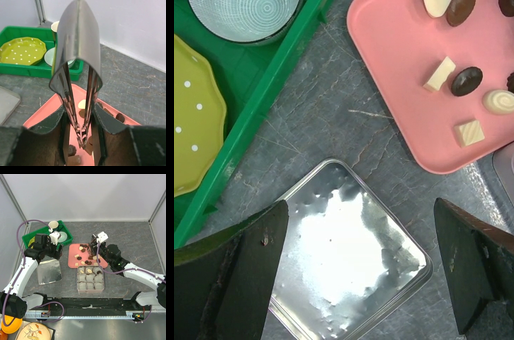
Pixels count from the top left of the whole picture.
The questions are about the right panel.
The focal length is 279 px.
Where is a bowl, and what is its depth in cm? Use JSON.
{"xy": [246, 14], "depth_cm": 29.5}
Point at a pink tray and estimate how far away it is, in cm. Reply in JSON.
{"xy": [395, 63], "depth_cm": 31.2}
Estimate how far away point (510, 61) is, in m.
0.308
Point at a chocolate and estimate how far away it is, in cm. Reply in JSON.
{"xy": [466, 80], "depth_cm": 29.2}
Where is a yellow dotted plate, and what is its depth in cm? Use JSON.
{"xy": [175, 113], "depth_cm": 31.7}
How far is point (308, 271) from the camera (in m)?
0.333
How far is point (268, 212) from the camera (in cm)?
12.0
